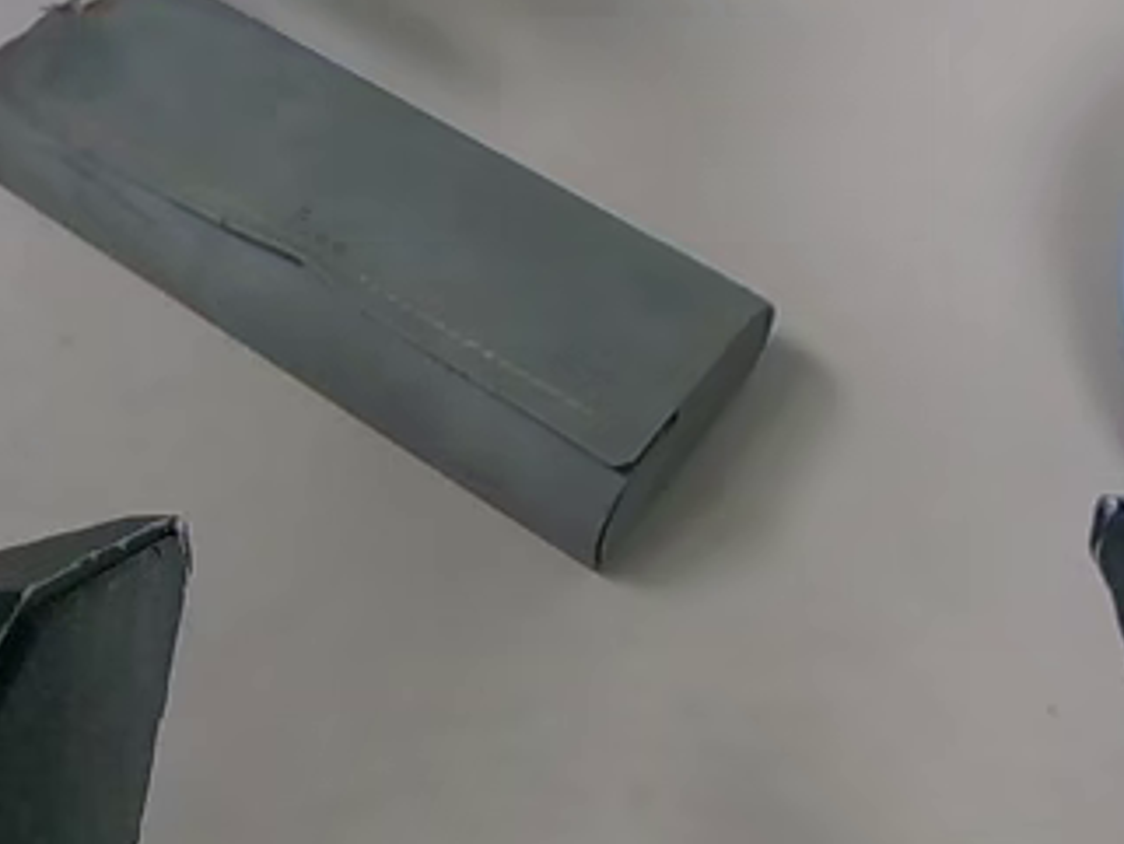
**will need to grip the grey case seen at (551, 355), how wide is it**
0.05 m

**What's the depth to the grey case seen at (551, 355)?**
0.22 m

